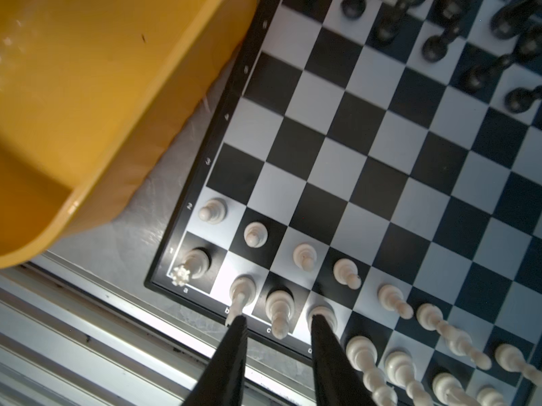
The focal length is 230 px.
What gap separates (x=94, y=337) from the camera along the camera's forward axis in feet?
0.62

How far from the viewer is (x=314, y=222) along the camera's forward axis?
0.521 ft

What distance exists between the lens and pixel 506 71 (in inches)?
5.92

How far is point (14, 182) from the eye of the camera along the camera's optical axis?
0.567ft

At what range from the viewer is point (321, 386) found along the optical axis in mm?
72

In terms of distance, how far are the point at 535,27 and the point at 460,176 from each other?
102 millimetres

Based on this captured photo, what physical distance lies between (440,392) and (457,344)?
33mm

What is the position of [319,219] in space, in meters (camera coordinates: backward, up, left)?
(-0.159, -0.011, -0.034)

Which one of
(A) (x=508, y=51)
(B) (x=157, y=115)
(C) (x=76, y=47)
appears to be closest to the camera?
(B) (x=157, y=115)

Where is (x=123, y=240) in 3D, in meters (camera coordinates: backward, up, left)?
(-0.181, -0.027, 0.113)

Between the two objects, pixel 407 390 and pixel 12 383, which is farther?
pixel 12 383

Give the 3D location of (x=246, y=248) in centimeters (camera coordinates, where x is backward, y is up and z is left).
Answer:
(-16.1, -2.9, 1.7)

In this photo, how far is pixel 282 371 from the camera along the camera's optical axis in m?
0.18

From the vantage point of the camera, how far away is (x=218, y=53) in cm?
14.5

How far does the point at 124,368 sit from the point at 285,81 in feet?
0.79

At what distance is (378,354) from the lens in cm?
16.0

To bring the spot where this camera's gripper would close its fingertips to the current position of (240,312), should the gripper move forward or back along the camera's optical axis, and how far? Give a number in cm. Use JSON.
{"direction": "forward", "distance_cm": 3.8}

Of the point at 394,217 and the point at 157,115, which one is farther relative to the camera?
the point at 394,217

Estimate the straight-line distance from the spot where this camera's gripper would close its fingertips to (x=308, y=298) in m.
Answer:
0.07

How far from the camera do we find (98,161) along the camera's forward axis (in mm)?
112

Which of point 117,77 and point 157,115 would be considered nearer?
point 157,115

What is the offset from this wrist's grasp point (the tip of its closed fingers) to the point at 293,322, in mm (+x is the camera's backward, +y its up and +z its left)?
(-65, -30, -14)

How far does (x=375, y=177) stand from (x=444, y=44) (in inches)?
3.66

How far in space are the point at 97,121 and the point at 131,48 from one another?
5.8cm

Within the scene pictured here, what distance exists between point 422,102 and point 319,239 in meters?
0.12

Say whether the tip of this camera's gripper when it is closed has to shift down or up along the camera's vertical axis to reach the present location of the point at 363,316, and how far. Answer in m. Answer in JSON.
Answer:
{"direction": "down", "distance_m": 0.026}

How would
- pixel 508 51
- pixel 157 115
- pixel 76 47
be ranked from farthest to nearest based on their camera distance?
pixel 76 47
pixel 508 51
pixel 157 115
